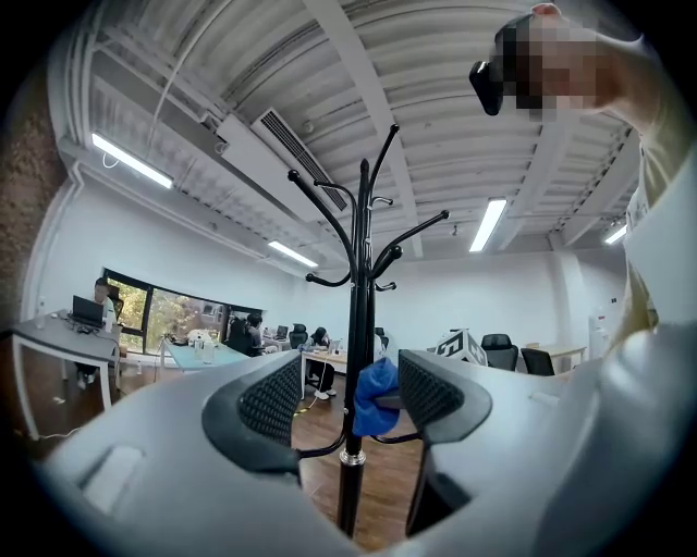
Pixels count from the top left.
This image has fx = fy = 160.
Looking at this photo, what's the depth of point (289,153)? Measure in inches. about 49.0 in
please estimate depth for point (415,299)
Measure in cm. about 311.8 cm
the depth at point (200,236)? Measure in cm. about 254.5 cm
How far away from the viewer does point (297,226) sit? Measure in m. about 2.547 m
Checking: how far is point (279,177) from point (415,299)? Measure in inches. about 118.6 in
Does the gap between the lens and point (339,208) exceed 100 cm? yes
